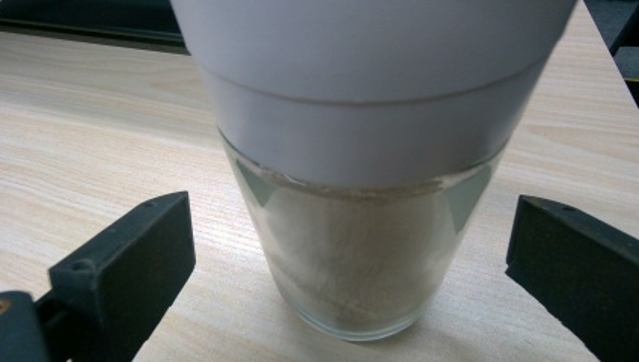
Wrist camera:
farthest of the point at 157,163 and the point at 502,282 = The point at 157,163
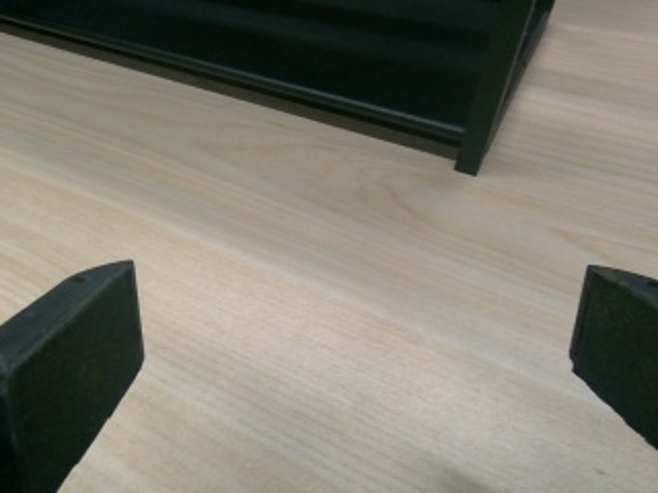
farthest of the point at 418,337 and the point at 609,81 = The point at 609,81
